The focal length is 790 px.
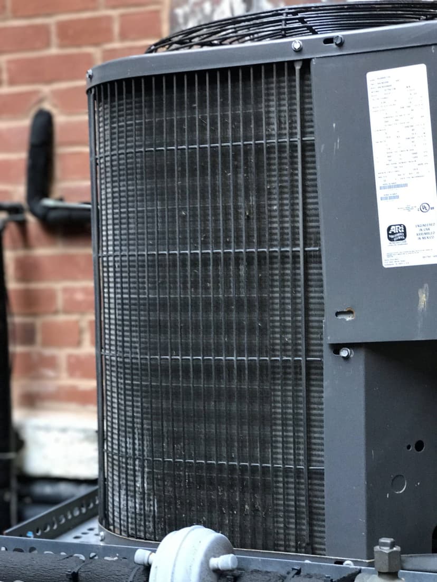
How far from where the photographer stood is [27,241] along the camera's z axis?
6.85 feet

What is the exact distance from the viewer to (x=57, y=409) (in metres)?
2.09

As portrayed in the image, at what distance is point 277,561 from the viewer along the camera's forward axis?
3.36 feet

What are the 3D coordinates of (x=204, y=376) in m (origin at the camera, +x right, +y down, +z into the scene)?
(-0.02, 0.12, 1.12)

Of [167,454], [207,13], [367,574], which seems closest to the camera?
[367,574]

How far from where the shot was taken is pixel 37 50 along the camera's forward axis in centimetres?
208

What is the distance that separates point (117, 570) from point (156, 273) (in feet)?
1.33

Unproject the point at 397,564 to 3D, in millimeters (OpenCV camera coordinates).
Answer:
(210, 322, 923)

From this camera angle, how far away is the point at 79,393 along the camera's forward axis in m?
2.06

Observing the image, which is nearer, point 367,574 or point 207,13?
point 367,574

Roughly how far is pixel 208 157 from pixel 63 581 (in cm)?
60

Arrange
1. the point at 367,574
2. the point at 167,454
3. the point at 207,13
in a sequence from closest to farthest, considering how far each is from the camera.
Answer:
the point at 367,574 < the point at 167,454 < the point at 207,13

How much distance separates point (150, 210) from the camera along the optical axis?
44.6 inches

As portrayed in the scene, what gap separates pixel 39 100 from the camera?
2.08m

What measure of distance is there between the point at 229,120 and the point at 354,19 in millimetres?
227

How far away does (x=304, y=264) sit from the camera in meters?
1.06

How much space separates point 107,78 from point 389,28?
40cm

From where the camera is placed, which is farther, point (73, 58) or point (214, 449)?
point (73, 58)

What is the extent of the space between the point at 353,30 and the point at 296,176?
21cm

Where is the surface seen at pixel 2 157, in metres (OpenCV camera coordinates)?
(-0.58, -0.36, 2.12)

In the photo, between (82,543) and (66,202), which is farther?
(66,202)

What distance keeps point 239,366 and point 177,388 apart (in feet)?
0.33

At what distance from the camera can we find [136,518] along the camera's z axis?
3.85ft
